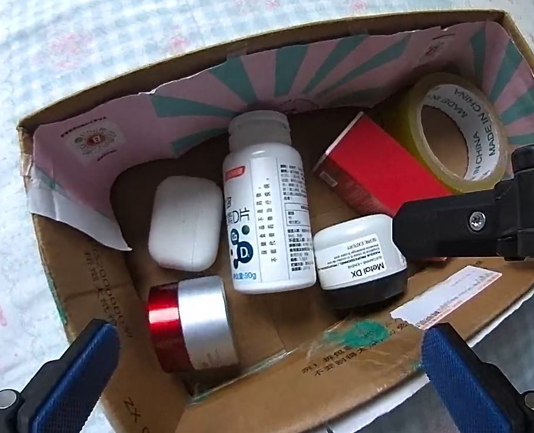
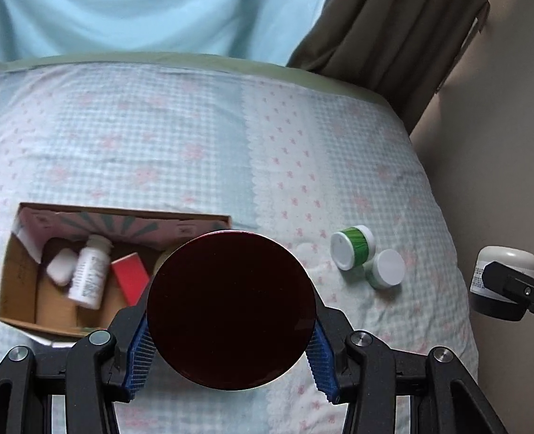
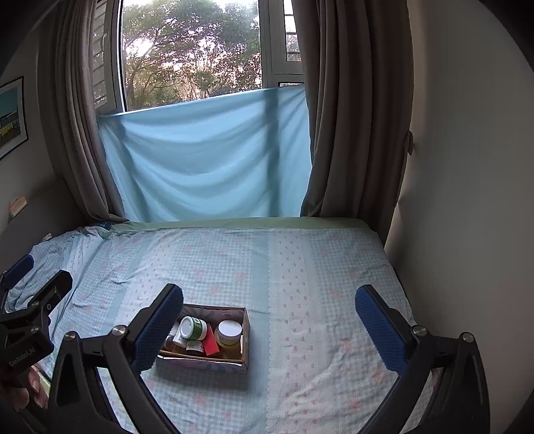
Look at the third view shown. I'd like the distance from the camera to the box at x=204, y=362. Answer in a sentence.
From the lens, the box at x=204, y=362 is about 0.431 m away.
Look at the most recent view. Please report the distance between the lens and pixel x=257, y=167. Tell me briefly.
The z-distance from the camera to pixel x=257, y=167 is 1.054 m.
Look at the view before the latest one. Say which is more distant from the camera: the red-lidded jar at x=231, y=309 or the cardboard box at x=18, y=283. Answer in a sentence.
Comparing how far the red-lidded jar at x=231, y=309 and the cardboard box at x=18, y=283 are from the camera, the farther is the cardboard box.
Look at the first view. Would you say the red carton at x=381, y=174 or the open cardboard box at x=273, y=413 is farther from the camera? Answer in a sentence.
Depth comparison of the red carton at x=381, y=174 and the open cardboard box at x=273, y=413: the farther is the red carton.
